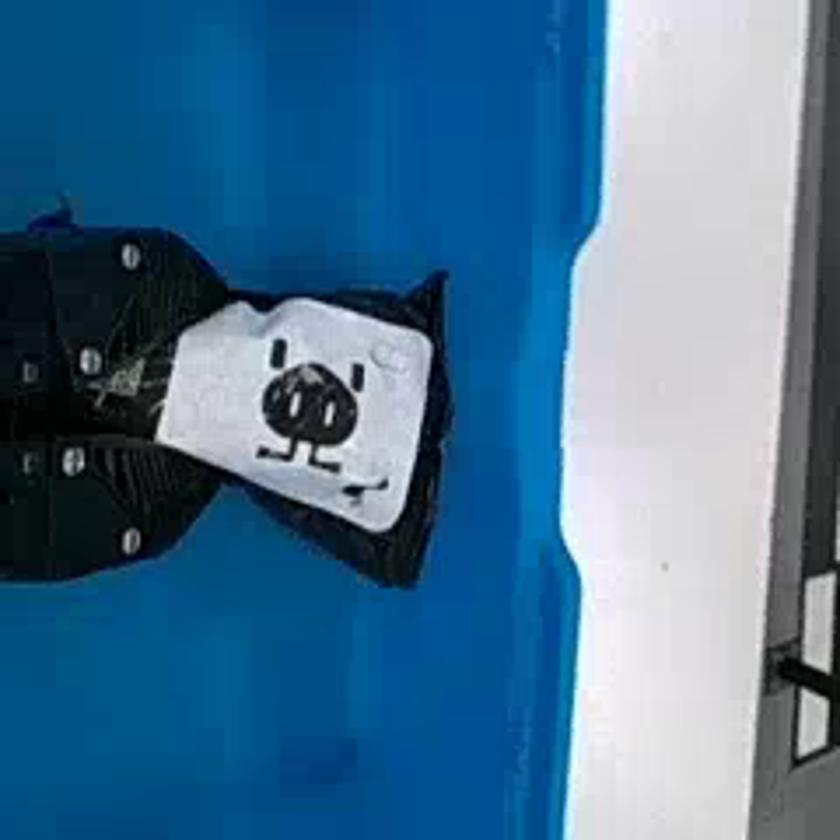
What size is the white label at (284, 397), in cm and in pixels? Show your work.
Real span ≈ 6.0 cm
Endpoints: (176, 365), (417, 438)
Span in the image = √((417 - 176)² + (438 - 365)²) = 252 px
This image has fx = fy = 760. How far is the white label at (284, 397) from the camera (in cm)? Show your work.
Distance = focal length × real span / span in the image = 760 × 6.0 / 252 = 18.1 cm
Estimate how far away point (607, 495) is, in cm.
29.2
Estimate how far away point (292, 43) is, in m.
0.217
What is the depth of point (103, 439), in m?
0.147
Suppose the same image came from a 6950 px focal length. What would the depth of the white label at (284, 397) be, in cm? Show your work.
Distance = focal length × real span / span in the image = 6950 × 6.0 / 252 = 165.5 cm
